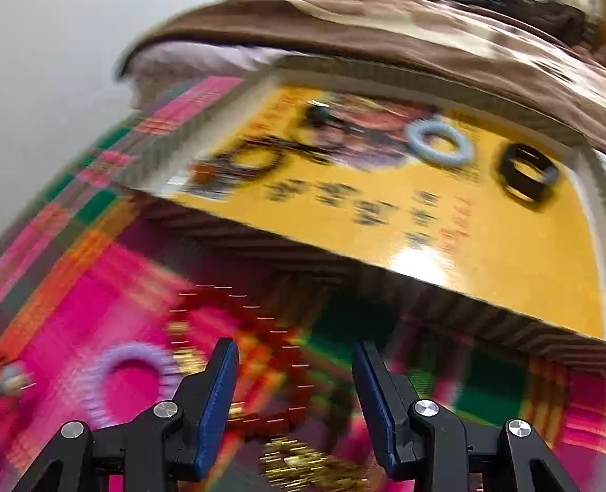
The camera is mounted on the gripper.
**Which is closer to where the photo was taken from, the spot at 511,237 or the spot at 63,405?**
The spot at 63,405

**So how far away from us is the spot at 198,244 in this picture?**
18.4 cm

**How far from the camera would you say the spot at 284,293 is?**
16.1 cm

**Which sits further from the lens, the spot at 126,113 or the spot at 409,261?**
The spot at 126,113

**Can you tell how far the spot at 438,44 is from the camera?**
58.6 cm

